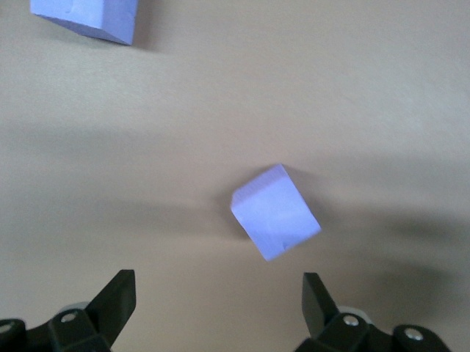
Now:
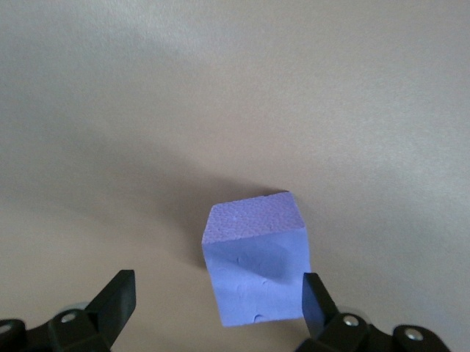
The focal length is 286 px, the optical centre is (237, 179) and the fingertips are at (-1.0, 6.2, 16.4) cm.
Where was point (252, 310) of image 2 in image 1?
[280, 241]
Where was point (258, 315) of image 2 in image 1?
[285, 244]
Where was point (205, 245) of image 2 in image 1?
[235, 212]
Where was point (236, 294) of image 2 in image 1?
[266, 235]
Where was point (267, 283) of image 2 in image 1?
[281, 219]
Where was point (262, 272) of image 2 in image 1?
[274, 213]
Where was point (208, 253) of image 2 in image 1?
[238, 215]
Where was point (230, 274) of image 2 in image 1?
[256, 222]
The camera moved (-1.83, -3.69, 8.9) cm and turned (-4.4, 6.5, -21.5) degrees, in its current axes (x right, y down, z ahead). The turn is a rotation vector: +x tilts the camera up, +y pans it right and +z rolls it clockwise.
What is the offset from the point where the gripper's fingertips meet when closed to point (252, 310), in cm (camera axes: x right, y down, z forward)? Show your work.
Same point in image 1: (280, 241)
Lens distortion: small
Corrected for the turn = (280, 241) rotated by (4.4, -6.5, 21.5) degrees = (227, 224)
Parallax in y = 224 − 310 = -86 px
Pixels from centre = 224 − 179 = 45 px
Depth = (focal length × move down − pixels from centre × move ahead) / parallax = (286 × (-3.69) − 45 × 8.9) / (-86) = (-1055.34 − 400.5) / (-86) = -1455.84 / (-86) = 16.9 cm
Right of the camera = (x − centre x) × depth / focal length = (252 − 237) × 16.9 / 286 = 0.9 cm
Down from the camera = (y − centre y) × depth / focal length = (310 − 179) × 16.9 / 286 = 7.7 cm
Offset = (right, down, depth) − fingertips = (0.9, 7.7, 16.9) − (-1.0, 6.2, 16.4) = (1.9, 1.5, 0.5) cm
Is that point where the fingertips would close? maybe
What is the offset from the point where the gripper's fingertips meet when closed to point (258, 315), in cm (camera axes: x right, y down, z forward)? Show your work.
Same point in image 1: (285, 244)
Lens distortion: small
Corrected for the turn = (285, 244) rotated by (4.4, -6.5, 21.5) degrees = (230, 228)
Parallax in y = 228 − 315 = -87 px
Pixels from centre = 228 − 179 = 49 px
Depth = (focal length × move down − pixels from centre × move ahead) / parallax = (286 × (-3.69) − 49 × 8.9) / (-87) = (-1055.34 − 436.1) / (-87) = -1491.44 / (-87) = 17.1 cm
Right of the camera = (x − centre x) × depth / focal length = (258 − 237) × 17.1 / 286 = 1.3 cm
Down from the camera = (y − centre y) × depth / focal length = (315 − 179) × 17.1 / 286 = 8.1 cm
Offset = (right, down, depth) − fingertips = (1.3, 8.1, 17.1) − (-1.0, 6.2, 16.4) = (2.3, 1.9, 0.7) cm
Is that point where the fingertips would close? no
